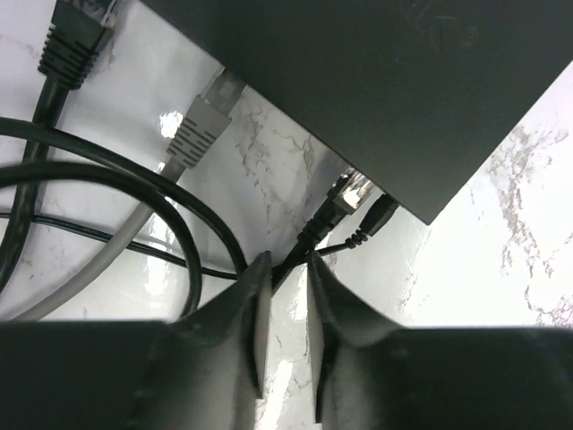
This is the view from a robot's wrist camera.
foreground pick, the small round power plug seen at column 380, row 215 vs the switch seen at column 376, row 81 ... The switch.
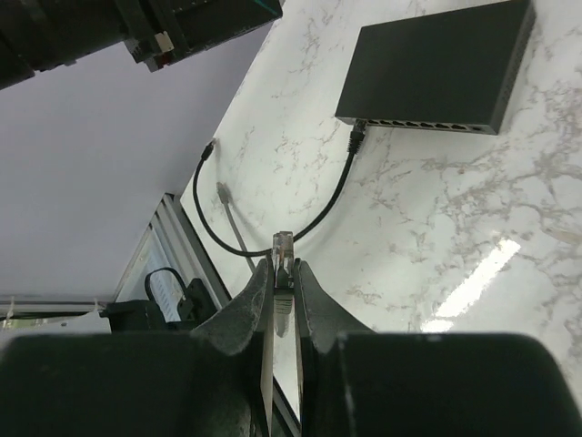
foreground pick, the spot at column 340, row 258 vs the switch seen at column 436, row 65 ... The switch seen at column 436, row 65.
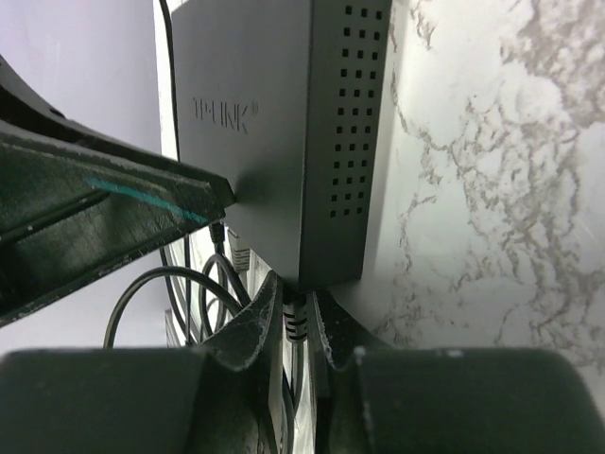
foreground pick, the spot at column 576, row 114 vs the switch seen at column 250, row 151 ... The spot at column 576, row 114.
